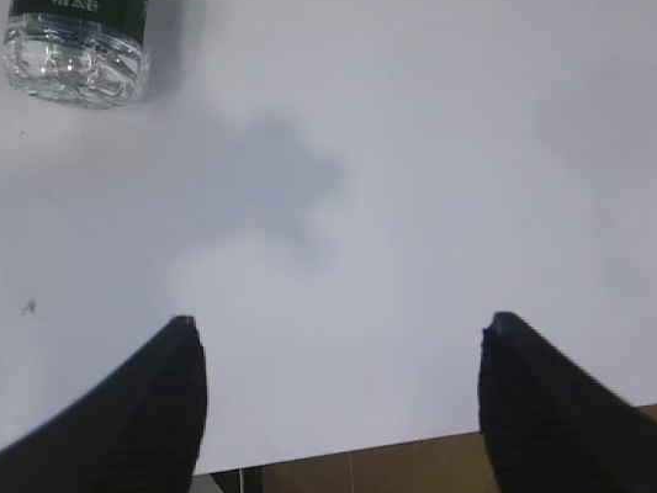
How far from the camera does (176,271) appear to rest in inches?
13.11

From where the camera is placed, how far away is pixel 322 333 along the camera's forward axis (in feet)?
1.116

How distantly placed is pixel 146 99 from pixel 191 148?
3.7cm

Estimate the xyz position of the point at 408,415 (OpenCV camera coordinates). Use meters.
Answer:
(0.045, 0.094, 0.344)

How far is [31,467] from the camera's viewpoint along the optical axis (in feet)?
0.239

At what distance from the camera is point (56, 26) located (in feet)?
0.901

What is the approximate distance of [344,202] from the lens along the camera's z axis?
0.342m

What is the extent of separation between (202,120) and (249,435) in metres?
0.174

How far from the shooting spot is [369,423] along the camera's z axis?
0.342m

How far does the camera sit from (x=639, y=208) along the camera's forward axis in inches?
14.15

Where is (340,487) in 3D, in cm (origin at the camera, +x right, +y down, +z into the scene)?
(2.3, 43.4, 113.4)

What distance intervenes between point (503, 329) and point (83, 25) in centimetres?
25.0

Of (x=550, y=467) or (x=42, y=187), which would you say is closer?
(x=550, y=467)

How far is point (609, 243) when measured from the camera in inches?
14.07

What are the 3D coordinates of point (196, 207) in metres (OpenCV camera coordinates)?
(-0.072, -0.022, 0.335)

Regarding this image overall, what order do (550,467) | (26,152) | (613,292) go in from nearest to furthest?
(550,467)
(26,152)
(613,292)

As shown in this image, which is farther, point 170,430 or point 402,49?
point 402,49

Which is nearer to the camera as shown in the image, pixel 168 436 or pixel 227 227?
pixel 168 436

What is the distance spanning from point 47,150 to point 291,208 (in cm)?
13.3

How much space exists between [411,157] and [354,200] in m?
0.042

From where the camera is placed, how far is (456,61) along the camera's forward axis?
350mm

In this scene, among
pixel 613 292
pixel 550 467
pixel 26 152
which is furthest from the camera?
pixel 613 292

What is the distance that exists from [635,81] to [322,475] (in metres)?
0.947
